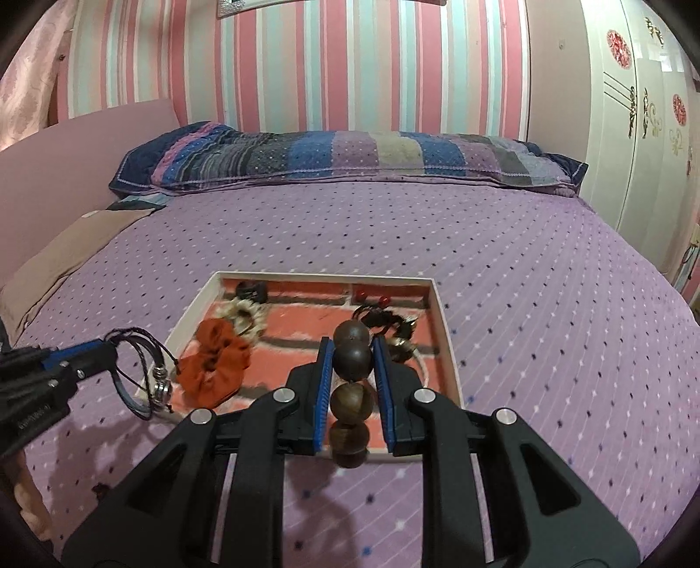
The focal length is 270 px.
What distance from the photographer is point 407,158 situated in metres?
0.882

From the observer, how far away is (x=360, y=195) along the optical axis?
0.782m

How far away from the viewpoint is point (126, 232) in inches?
25.57

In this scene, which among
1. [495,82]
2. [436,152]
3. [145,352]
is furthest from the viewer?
[495,82]

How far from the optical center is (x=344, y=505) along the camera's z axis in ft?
0.540

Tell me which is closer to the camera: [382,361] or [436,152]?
[382,361]

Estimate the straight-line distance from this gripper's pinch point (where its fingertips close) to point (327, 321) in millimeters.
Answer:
225

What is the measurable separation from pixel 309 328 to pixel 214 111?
168.4cm

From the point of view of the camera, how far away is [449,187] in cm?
85.3

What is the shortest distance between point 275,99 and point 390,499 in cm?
172.6

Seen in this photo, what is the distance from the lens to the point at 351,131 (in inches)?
51.05

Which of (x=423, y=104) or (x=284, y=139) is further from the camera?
(x=423, y=104)

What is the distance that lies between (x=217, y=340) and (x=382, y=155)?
33.19 inches

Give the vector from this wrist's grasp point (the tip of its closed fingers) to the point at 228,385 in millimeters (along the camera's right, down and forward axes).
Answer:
(-126, 75, 116)

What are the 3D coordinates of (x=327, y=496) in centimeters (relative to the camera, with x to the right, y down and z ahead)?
(-1.8, 18.3, 17.1)

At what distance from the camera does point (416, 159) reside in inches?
34.67

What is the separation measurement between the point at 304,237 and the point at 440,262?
275 millimetres

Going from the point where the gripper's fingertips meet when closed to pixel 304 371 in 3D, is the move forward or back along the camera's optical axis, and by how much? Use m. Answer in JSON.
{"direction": "back", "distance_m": 0.039}

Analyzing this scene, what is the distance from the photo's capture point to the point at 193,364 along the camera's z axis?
24.2 cm

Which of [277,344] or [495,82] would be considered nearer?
[277,344]

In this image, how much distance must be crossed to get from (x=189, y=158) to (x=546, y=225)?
1385 millimetres

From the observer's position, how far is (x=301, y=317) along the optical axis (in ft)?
1.172

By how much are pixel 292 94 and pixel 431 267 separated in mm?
1405

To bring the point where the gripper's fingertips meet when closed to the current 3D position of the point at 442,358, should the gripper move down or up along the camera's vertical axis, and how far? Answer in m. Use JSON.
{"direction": "down", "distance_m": 0.054}

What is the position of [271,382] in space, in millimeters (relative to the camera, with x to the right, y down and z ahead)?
(-85, 114, 272)

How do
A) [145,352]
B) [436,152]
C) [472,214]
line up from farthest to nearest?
[436,152] > [472,214] > [145,352]

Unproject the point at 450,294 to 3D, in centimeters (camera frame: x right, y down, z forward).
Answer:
(15.4, 2.5, 39.1)
